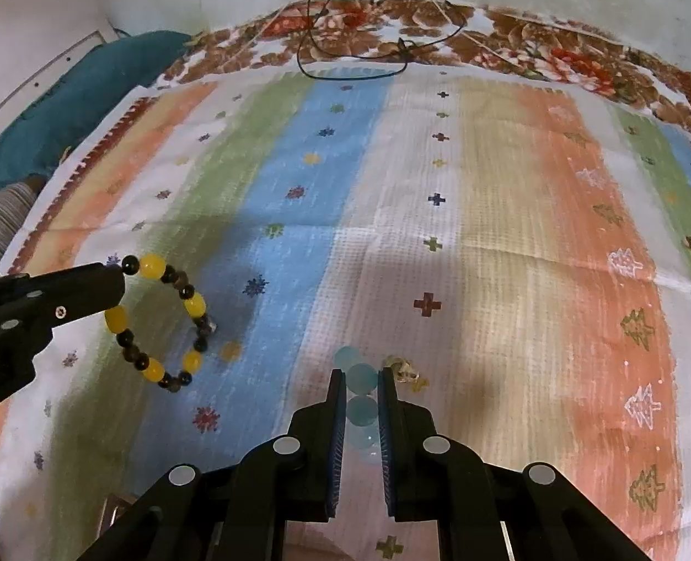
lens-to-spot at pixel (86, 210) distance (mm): 397
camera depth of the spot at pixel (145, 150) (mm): 460
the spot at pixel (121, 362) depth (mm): 245
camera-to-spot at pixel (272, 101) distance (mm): 472
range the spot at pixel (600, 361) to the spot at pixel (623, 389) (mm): 32
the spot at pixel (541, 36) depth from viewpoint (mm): 495
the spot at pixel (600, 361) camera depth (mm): 197
